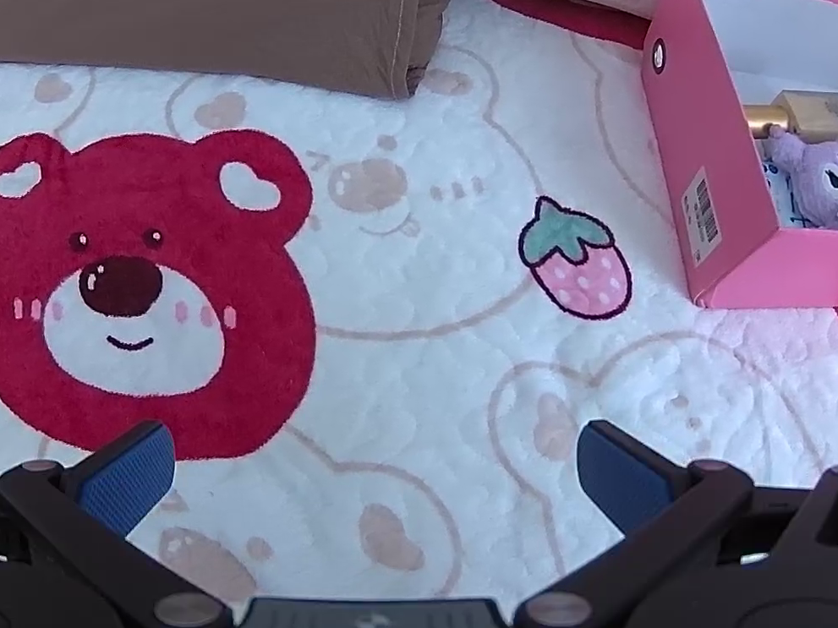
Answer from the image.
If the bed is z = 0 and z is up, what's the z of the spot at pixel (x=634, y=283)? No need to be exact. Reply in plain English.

It's 0 cm up.

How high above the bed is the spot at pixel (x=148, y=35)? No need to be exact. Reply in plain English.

It's 3 cm up.

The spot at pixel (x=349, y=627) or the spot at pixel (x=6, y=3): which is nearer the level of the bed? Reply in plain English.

It's the spot at pixel (x=6, y=3).

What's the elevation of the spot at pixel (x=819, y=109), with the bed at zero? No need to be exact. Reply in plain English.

Its height is 6 cm.

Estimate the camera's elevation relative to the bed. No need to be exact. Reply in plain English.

It's 33 cm up.

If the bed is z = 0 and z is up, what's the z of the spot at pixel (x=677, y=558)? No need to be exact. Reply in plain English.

Its height is 26 cm.

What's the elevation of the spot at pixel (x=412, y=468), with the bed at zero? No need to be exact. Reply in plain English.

Its height is 0 cm.

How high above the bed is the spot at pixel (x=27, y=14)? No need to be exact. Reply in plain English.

It's 5 cm up.

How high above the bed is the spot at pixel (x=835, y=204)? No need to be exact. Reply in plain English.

Its height is 6 cm.

